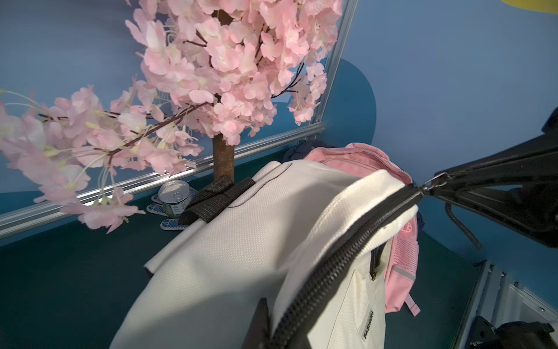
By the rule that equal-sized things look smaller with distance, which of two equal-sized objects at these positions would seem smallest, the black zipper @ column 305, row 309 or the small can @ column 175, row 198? the small can
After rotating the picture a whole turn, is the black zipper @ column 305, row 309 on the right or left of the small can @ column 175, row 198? right
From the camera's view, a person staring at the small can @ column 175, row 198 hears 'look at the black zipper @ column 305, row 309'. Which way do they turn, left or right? right
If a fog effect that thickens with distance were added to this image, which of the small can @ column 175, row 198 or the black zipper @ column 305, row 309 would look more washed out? the small can
